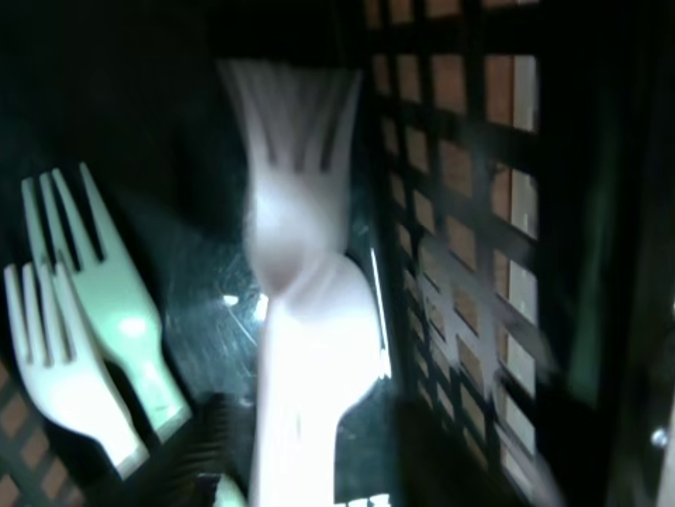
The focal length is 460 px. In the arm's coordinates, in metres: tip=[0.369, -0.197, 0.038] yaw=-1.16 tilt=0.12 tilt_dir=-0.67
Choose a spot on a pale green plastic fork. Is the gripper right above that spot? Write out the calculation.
Pale green plastic fork: pixel (116, 302)
Spot straight below the gripper: (293, 360)
Offset right in the picture ≈ -0.046 m
Offset up in the picture ≈ 0.010 m
Picture right, in the arm's axes = (cos(yaw), sin(yaw)) = (cos(-1.16), sin(-1.16)) = (0.399, -0.917)
Picture up, in the arm's axes = (-sin(yaw), cos(yaw)) = (0.917, 0.399)
Move = offset right * picture right + offset up * picture up = -0.046 * (0.399, -0.917) + 0.010 * (0.917, 0.399) = (-0.009, 0.046) m
New position = tip + move = (0.369, -0.197) + (-0.009, 0.046) = (0.360, -0.151) m
Distance to move = sqrt((-0.009)^2 + 0.046^2) = 0.047 m
Lined up (within 0.02 m)? 0.047 >= 0.02, so no
